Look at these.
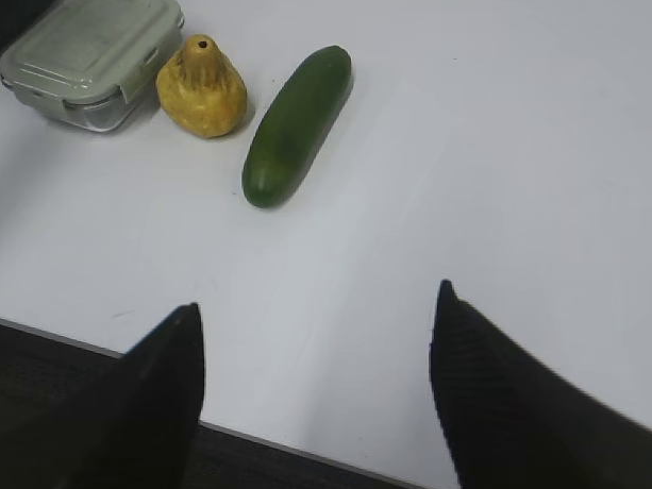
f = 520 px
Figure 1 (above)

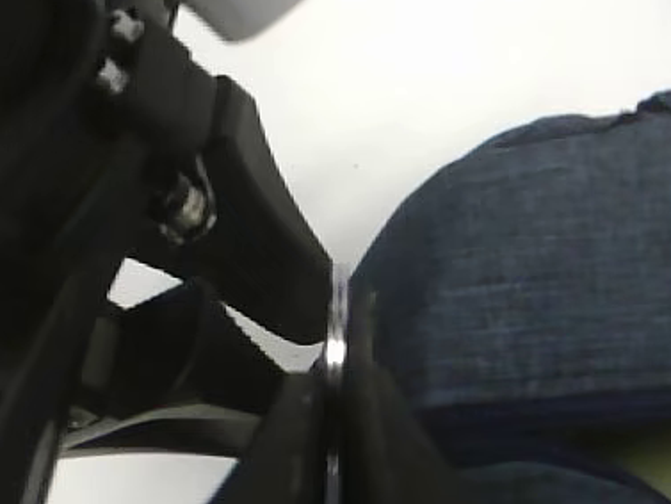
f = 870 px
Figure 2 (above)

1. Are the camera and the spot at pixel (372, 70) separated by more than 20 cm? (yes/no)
yes
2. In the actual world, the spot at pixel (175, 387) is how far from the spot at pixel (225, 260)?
approximately 3.7 cm
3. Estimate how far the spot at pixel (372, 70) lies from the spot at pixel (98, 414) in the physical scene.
approximately 32.9 cm
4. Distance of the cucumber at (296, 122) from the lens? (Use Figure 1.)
approximately 40.6 cm
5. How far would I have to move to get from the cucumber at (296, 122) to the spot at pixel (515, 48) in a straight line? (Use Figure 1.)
approximately 26.2 cm
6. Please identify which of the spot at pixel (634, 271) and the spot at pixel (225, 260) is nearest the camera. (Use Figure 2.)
the spot at pixel (634, 271)
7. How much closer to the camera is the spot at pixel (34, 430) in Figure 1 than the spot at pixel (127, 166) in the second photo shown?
9.7 cm
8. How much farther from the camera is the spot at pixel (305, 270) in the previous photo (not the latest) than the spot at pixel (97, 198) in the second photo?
21.2 cm
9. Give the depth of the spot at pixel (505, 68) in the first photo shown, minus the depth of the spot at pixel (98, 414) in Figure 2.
32.1 cm
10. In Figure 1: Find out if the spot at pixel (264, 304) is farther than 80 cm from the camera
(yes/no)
no
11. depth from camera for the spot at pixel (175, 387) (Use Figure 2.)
approximately 17.9 cm
